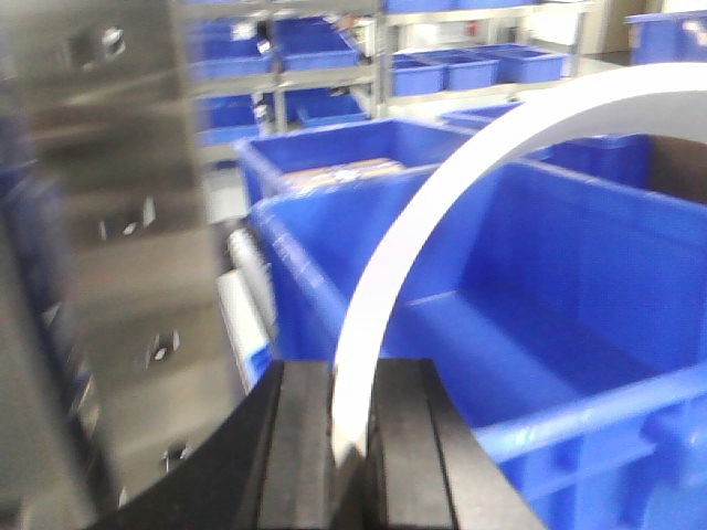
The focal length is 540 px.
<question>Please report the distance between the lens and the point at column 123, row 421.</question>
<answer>Roughly 209 mm.</answer>
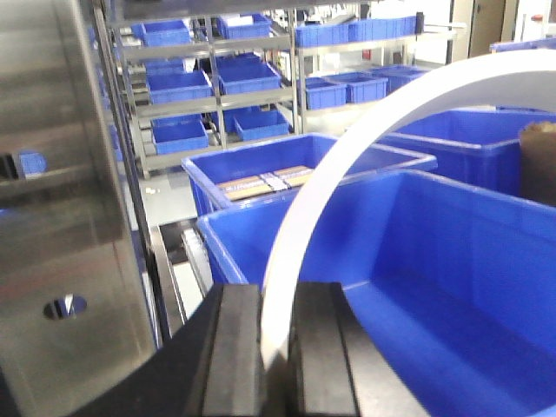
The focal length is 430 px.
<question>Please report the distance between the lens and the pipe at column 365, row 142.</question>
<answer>Roughly 107 mm.</answer>
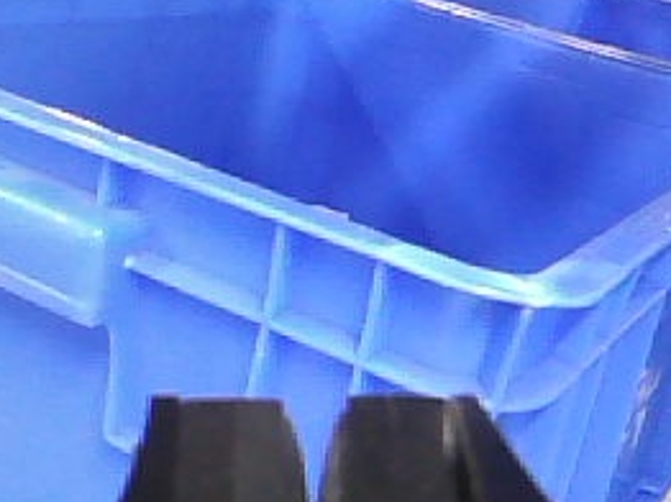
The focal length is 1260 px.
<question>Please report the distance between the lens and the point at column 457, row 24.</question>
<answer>Roughly 712 mm.</answer>
